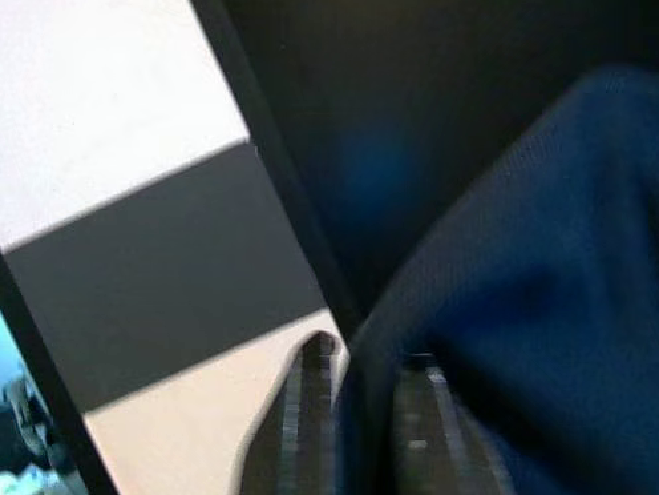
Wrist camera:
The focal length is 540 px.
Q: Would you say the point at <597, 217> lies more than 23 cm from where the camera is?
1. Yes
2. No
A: 2
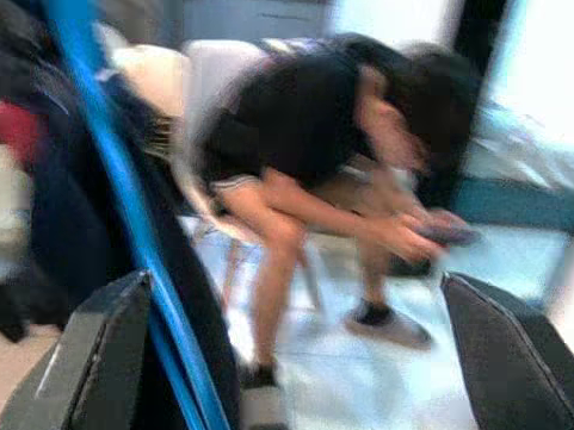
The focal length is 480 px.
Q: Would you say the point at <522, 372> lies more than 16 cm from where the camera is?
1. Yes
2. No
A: 2
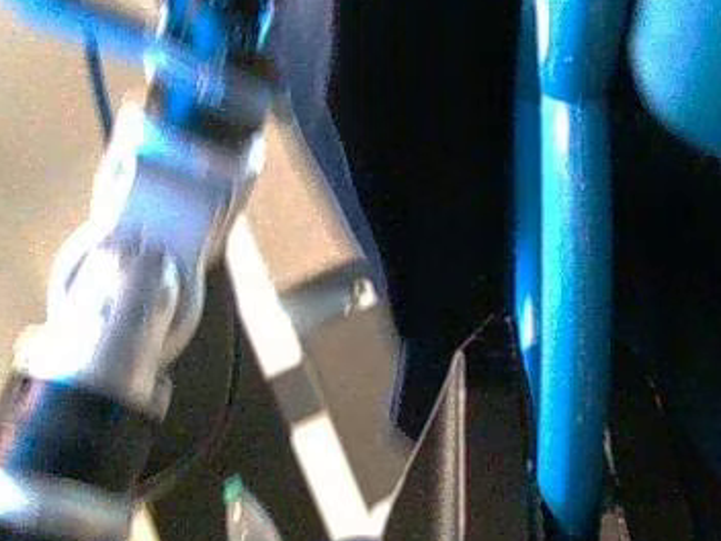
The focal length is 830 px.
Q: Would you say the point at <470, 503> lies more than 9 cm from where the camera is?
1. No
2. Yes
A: 1
